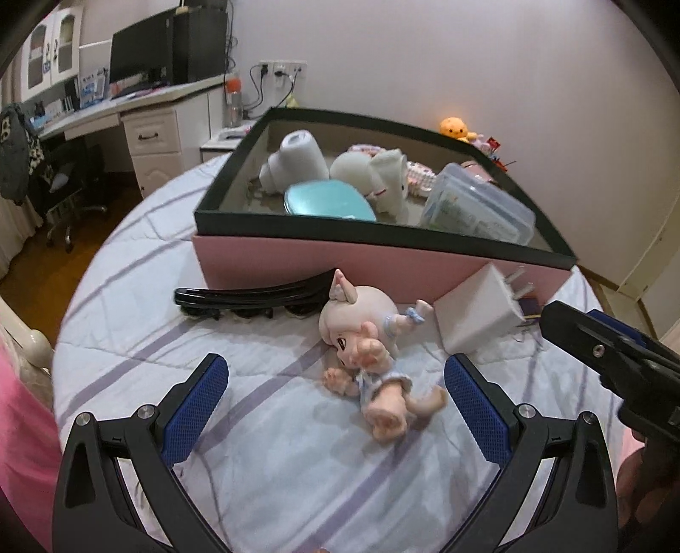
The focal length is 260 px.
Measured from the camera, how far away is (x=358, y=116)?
275 millimetres

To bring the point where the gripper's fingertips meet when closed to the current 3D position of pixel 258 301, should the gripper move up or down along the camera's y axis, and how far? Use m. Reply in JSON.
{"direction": "up", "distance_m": 0.023}

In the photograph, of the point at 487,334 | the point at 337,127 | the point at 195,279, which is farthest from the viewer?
the point at 337,127

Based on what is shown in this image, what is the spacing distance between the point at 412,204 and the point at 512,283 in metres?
0.128

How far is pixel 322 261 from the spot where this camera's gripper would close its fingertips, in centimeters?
4.5

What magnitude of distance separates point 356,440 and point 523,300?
16.5 cm

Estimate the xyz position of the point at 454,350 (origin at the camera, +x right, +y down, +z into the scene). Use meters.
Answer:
(0.073, 0.042, 0.142)

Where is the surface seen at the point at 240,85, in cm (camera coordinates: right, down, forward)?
(-45.1, -93.9, 95.2)

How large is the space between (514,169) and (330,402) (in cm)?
164.9

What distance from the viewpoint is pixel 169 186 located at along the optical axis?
0.224m

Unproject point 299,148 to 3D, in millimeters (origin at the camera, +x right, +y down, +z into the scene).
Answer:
(-26, -100, 181)

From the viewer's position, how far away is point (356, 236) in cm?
12.6

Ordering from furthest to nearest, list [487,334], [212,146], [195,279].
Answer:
[212,146]
[195,279]
[487,334]

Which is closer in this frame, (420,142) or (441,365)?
(441,365)

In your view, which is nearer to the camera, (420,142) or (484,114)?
(420,142)

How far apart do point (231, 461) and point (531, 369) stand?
0.196m

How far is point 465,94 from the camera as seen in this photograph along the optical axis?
3.067 ft

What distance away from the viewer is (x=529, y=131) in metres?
0.969

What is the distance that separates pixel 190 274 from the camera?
15.4cm

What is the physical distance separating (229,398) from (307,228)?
91 millimetres

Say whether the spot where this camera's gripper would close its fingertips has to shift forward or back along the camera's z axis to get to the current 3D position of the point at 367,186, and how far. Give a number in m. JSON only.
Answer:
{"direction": "forward", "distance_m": 0.067}

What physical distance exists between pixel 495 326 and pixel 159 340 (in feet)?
0.614

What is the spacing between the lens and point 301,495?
0.276ft

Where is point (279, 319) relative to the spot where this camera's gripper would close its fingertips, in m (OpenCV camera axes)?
(-0.031, -0.012, 0.015)

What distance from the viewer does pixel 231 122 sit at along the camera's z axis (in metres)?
1.064

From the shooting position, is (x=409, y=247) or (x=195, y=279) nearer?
(x=409, y=247)

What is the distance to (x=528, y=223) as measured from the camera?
155mm
